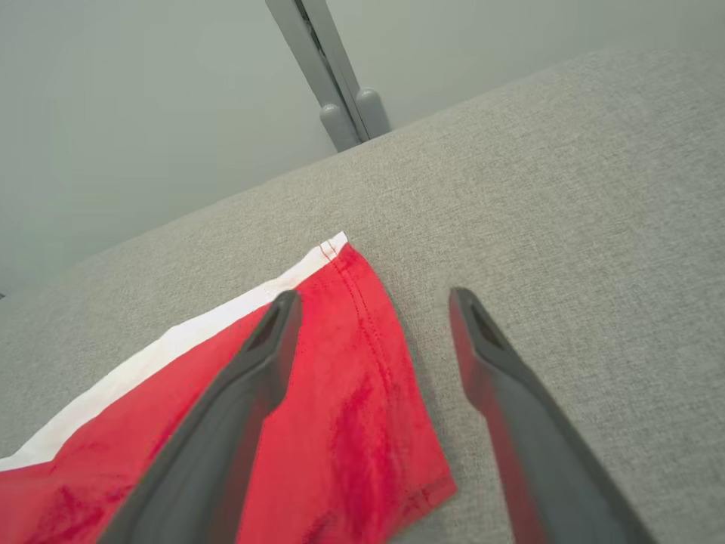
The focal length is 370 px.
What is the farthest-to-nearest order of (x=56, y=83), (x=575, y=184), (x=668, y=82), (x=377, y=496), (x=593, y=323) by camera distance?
(x=56, y=83), (x=668, y=82), (x=575, y=184), (x=593, y=323), (x=377, y=496)

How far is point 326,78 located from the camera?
0.608m

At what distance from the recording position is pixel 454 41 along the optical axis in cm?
57.2

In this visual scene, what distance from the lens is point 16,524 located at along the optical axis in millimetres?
168

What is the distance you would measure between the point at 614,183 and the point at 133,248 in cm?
40.7

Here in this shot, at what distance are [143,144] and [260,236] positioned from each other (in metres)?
0.520

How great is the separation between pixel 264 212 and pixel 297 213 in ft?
0.126

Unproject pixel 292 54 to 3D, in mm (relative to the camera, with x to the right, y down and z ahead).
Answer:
(-108, -339, 572)

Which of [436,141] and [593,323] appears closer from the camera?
[593,323]

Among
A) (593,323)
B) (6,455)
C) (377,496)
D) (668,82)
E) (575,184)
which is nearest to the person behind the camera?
(377,496)

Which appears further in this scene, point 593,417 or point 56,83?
point 56,83

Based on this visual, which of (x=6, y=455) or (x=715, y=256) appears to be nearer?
(x=715, y=256)

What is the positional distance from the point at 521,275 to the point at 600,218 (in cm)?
5.3

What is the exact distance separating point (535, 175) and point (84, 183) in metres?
0.808

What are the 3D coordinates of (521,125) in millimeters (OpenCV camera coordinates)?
(112, -102, 259)

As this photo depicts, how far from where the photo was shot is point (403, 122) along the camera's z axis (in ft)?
2.189

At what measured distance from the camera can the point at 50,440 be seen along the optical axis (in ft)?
0.749

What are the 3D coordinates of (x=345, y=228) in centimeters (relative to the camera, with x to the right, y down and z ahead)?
(-1.2, -3.0, 26.2)

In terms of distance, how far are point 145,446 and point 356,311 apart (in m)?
0.131

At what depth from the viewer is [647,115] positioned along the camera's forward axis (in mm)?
224

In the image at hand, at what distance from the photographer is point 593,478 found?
0.056m

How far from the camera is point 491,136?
10.45 inches

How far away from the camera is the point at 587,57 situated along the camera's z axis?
0.279 metres
